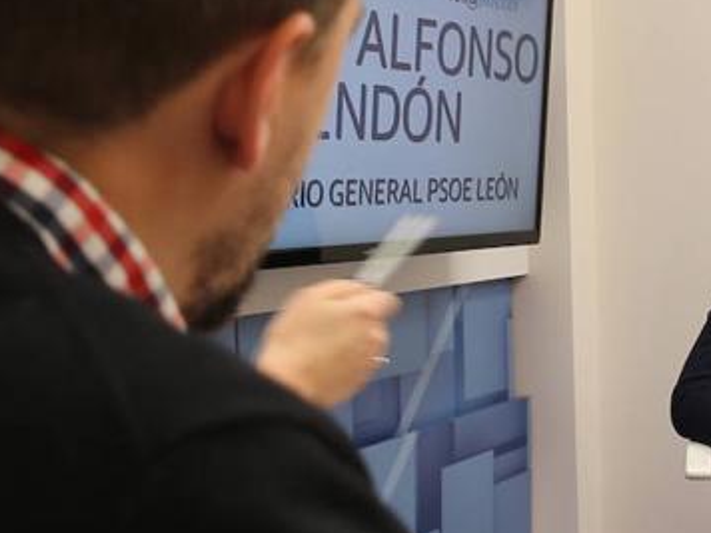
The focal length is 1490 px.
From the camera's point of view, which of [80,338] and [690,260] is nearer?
[80,338]

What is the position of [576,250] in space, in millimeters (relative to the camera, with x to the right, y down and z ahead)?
(564, -41, 3796)

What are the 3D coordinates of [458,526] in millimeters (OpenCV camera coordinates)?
(244, 617, 3539)

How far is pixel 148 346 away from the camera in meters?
0.55

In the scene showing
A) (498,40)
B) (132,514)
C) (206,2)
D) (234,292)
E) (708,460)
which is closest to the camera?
(132,514)

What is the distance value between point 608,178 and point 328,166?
1327 millimetres

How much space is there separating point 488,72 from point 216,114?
2.72m

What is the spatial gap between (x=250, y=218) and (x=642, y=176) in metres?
3.24

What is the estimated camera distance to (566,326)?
377 centimetres

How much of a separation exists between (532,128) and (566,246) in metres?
0.40

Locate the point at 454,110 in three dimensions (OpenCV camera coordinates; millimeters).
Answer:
(210, -331, 3175)

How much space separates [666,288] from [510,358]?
0.44 meters

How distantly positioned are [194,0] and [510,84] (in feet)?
9.35

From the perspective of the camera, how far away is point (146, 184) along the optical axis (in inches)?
25.5

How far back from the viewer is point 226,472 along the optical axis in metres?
0.52

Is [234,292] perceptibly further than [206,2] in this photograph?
Yes

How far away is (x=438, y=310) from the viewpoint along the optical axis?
3469 mm

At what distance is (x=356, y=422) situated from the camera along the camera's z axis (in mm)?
3154

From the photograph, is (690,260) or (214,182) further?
(690,260)

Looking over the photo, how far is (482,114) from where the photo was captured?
3298 millimetres

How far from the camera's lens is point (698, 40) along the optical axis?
3.76 m

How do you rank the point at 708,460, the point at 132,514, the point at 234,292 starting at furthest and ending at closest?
the point at 708,460 → the point at 234,292 → the point at 132,514

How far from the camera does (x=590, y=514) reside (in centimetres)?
391
